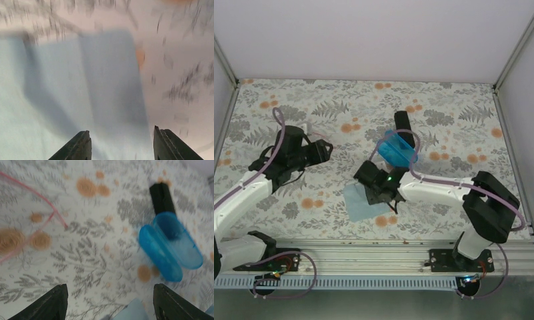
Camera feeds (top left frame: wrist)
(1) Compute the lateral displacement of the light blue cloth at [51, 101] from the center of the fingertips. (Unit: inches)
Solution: Left 2.2 in
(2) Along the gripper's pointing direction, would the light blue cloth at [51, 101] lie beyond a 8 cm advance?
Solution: No
